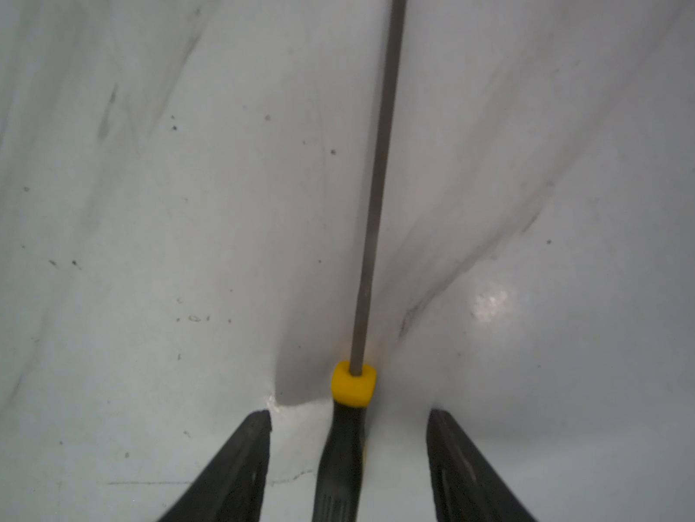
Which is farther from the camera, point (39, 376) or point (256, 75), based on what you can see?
point (39, 376)

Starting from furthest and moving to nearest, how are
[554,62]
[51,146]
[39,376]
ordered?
[39,376], [51,146], [554,62]

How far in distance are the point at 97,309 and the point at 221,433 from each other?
0.061 meters

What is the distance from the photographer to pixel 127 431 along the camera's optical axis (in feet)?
0.385

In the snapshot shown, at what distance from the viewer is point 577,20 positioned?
0.065 m

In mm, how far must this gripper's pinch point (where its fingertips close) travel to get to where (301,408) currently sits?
19

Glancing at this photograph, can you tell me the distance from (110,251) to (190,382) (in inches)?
1.97

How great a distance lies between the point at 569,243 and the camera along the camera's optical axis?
3.00 inches

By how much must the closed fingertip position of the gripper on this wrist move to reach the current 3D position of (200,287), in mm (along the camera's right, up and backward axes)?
(-50, 43, -1)

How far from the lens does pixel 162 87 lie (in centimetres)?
8.3

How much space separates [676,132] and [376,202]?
0.071 meters

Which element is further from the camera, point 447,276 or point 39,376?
point 39,376

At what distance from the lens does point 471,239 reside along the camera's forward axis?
0.080m

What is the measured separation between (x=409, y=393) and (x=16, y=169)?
14.6 cm

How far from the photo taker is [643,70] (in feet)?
0.215

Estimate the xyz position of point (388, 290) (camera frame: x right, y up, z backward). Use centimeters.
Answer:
(1.2, -0.8, -8.7)

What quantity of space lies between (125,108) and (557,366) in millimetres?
145

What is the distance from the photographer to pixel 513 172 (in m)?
0.074

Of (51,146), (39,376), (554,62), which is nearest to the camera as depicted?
(554,62)

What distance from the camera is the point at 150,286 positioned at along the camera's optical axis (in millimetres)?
99

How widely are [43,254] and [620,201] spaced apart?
178 millimetres

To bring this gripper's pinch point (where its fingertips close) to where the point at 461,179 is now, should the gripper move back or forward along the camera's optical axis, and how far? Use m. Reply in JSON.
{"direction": "back", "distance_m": 0.018}

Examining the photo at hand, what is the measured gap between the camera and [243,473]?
7.3cm

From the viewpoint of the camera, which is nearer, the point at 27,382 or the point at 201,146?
the point at 201,146

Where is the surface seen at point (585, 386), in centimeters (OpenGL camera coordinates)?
(7.0, -3.4, -8.4)

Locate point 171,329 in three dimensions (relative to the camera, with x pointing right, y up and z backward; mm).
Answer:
(-61, -22, -102)

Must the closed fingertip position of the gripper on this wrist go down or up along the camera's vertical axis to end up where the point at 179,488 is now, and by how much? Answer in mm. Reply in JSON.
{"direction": "down", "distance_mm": 37}
